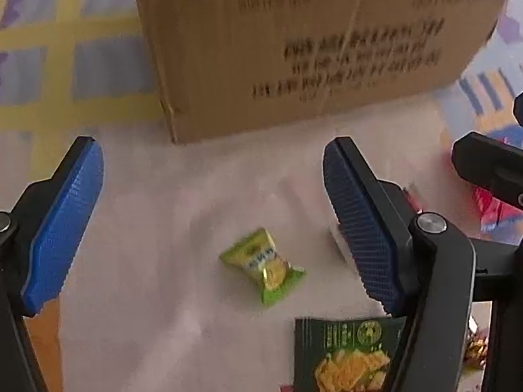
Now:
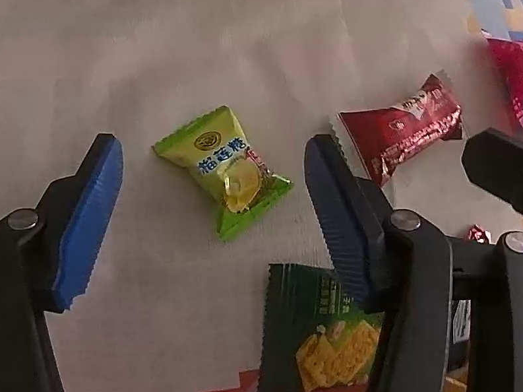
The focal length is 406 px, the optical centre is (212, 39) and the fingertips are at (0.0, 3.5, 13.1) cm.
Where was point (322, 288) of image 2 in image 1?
[327, 331]
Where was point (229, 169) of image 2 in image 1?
[265, 265]
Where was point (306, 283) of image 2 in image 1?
[317, 329]
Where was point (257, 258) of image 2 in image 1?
[287, 316]
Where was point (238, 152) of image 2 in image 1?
[270, 255]
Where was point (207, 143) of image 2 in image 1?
[252, 252]
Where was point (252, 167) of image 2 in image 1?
[280, 263]
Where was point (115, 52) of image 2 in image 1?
[191, 199]
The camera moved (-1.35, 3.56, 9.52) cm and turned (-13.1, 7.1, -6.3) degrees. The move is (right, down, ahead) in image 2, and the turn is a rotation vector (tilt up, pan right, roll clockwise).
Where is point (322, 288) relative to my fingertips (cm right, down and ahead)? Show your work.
Match in image 1: (327, 331)
Lens distortion: too large to triangulate
Depth ~ 11.6 cm
Right of the camera ~ 3.7 cm
Down from the camera ~ 8.5 cm
From the fingertips = (right, down, depth) - fingertips = (3.7, 8.5, 11.6) - (0.0, 3.5, 13.1) = (3.7, 5.0, -1.5) cm
Between the fingers? no
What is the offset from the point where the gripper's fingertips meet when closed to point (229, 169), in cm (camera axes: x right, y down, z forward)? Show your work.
Match in image 1: (265, 265)
Lens distortion: too large to triangulate
Depth ~ 12.8 cm
Right of the camera ~ 0.5 cm
Down from the camera ~ 4.3 cm
From the fingertips = (right, down, depth) - fingertips = (0.5, 4.3, 12.8) - (0.0, 3.5, 13.1) = (0.5, 0.8, -0.3) cm
Between the fingers? yes
